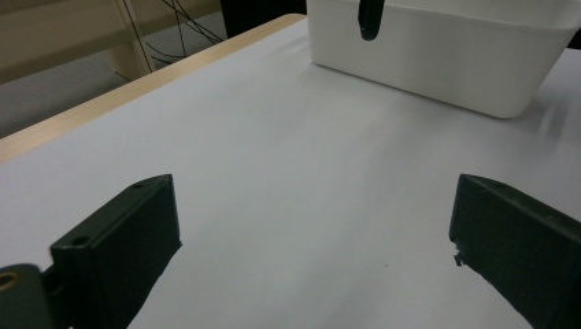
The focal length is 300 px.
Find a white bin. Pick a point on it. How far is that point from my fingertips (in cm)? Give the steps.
Where the fingertips would meet: pixel (315, 184), depth ≈ 11.4 cm
White bin: pixel (465, 51), depth ≈ 29.4 cm
Forward = object depth - fingertip depth = 29.4 - 11.4 = 18.0 cm
Right of the fingertips ≈ 16.4 cm
Down from the fingertips ≈ -12.1 cm
Straight-line distance = sqrt(forward^2 + right^2 + down^2) = sqrt(18.0^2 + 16.4^2 + (-12.1)^2) = 27.2 cm
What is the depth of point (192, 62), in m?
0.502
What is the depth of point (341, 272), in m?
0.200
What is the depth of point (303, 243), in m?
0.218
